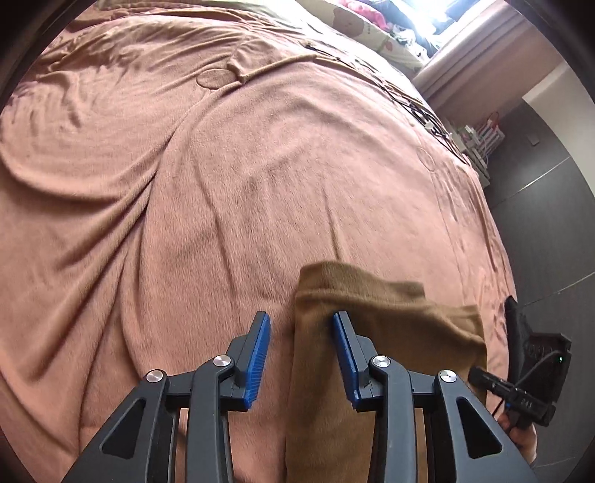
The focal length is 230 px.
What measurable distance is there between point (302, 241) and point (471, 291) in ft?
0.963

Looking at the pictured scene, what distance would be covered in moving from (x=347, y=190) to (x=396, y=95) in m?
0.532

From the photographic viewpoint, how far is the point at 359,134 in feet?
0.932

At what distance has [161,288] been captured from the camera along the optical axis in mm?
114

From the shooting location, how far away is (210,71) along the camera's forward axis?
0.220 m

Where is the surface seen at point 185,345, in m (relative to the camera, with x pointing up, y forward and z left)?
(-0.049, 0.109, 0.063)

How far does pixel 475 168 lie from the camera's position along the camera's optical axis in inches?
43.77

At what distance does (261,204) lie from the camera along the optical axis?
0.169 metres

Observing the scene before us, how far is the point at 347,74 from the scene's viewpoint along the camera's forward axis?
0.369m

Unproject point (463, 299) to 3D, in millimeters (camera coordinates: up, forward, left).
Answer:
(-57, 253, -227)

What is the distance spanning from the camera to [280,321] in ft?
0.464

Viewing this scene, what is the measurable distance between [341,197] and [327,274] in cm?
11.0

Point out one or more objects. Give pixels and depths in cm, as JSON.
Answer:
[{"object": "pink bed cover", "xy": [223, 186], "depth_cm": 16.1}]

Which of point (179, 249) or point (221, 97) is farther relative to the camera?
point (221, 97)

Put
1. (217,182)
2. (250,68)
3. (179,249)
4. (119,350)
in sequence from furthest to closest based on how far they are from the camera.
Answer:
(250,68) > (217,182) > (179,249) > (119,350)

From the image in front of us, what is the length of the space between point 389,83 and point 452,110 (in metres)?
1.052

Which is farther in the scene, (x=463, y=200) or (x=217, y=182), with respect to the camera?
(x=463, y=200)

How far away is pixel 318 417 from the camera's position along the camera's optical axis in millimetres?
114
